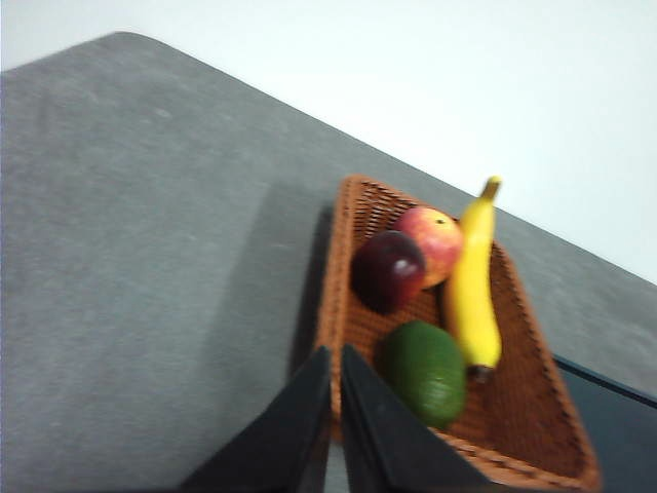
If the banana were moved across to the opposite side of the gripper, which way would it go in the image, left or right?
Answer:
left
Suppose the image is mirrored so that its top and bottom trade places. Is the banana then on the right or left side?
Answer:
right
